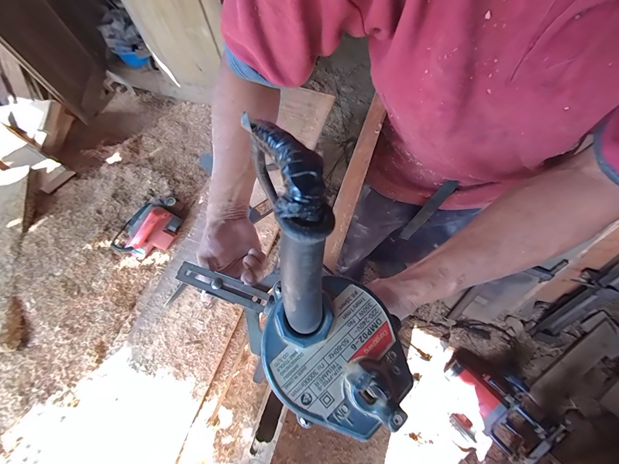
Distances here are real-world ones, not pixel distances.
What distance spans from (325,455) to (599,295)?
3.765ft

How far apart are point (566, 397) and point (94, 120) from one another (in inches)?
102.60

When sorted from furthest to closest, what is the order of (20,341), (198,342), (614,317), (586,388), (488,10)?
(614,317) > (586,388) > (20,341) > (198,342) > (488,10)

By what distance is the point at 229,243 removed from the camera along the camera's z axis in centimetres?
37.9

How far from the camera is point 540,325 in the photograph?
1.150m

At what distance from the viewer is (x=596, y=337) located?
1168 millimetres

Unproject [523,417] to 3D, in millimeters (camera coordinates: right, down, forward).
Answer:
(772, 667, 979)

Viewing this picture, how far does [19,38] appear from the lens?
3.522ft

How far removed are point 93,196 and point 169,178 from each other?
300 mm

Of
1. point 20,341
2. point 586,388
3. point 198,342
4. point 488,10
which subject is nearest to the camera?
point 488,10

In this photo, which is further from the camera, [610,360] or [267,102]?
[610,360]

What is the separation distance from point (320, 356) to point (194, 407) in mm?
673

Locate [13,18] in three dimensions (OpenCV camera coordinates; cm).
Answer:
(-114.9, -82.8, 105.3)

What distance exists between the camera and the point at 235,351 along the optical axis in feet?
2.252

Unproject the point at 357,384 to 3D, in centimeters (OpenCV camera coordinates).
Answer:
(1.9, 5.9, 10.5)

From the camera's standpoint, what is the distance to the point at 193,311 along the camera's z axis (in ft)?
2.300

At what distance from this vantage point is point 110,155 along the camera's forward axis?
1314 mm

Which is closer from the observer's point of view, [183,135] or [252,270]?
[252,270]

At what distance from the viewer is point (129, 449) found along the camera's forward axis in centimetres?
90.0

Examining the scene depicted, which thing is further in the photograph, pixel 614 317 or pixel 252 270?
pixel 614 317

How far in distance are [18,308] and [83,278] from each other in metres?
0.188

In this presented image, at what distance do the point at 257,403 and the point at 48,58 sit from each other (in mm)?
1713

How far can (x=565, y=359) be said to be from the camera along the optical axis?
1.116m
